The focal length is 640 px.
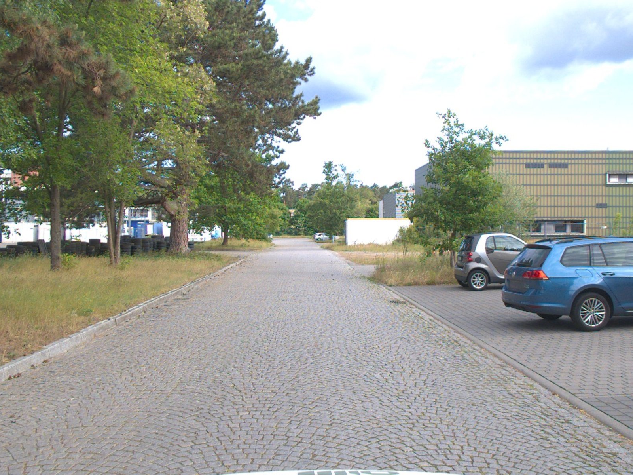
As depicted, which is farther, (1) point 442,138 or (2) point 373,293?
(1) point 442,138

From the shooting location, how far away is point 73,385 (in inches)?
266

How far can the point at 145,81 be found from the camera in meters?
16.7

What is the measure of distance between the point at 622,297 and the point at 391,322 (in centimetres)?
385

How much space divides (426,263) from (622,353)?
14.3 metres

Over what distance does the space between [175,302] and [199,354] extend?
765cm

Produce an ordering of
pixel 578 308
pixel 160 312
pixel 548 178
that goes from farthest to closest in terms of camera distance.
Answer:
pixel 548 178, pixel 160 312, pixel 578 308

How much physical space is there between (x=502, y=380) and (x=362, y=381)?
5.48ft

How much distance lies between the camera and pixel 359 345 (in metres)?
9.09

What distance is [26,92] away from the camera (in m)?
9.39

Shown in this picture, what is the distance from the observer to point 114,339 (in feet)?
33.1

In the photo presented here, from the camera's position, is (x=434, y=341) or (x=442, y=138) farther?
(x=442, y=138)

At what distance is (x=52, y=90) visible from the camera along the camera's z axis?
934cm

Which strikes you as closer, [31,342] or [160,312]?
[31,342]

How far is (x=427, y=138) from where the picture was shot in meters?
22.2

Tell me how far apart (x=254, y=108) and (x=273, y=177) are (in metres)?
14.8

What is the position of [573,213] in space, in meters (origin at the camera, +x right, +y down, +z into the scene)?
(29.72, -2.65, 74.01)

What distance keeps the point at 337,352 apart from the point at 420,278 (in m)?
12.4

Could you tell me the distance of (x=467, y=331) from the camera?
11.0 metres

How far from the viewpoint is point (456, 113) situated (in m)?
22.3

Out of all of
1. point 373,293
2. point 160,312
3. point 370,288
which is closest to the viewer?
point 160,312

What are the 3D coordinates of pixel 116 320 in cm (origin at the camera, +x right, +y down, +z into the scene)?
(-359, 142, 1147)

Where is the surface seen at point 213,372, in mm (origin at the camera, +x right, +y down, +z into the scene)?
(-1153, 1443, 7174)
